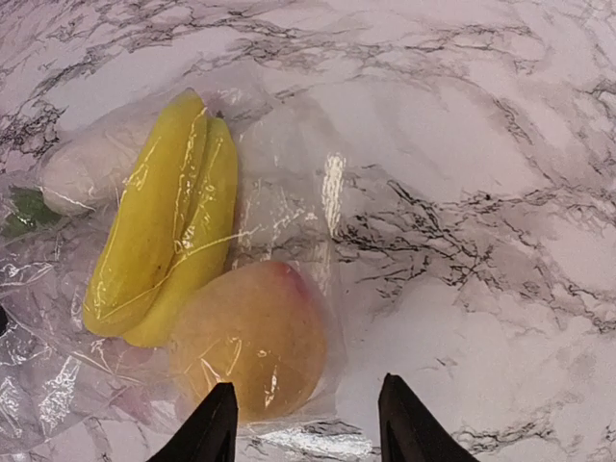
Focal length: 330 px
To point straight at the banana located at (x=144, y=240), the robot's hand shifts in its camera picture up.
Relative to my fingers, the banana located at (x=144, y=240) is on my left.
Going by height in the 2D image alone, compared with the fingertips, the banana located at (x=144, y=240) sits higher.
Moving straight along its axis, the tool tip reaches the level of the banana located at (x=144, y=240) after 6.3 centimetres.
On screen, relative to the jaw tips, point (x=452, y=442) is lower.
